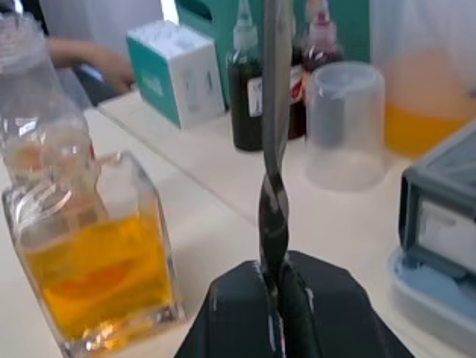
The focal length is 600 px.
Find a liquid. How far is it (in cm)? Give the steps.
Position in the image: (102, 279)
Endpoints: (49, 309), (167, 261)
Size in the image = √((167 - 49)² + (309 - 261)²) = 127 px
True size ≈ 7.8 cm
Distance = focal length · true size / size in the image = 600 · 7.8 / 127 = 36.9 cm
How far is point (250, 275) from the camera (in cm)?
8.2
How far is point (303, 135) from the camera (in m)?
0.58
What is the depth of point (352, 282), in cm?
7.9
